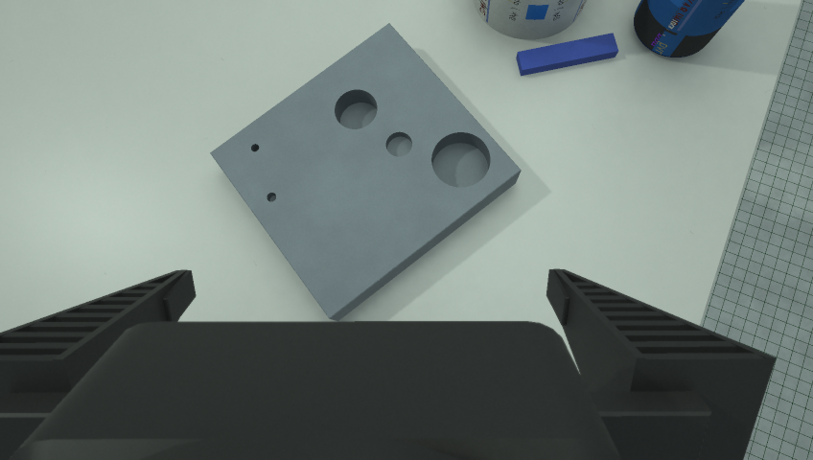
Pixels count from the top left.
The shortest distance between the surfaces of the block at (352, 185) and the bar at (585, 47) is 2.1 inches.
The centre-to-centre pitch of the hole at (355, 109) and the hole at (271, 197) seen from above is 3.1 inches.
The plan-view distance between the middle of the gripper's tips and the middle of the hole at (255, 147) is 5.8 inches.
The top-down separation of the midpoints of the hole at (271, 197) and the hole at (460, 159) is 4.7 inches.
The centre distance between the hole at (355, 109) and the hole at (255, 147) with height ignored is 2.7 inches.
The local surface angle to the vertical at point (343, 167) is 90 degrees.
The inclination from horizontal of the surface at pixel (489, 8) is 89 degrees.
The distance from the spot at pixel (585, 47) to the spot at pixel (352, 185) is 7.3 inches.
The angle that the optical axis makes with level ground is 76 degrees.
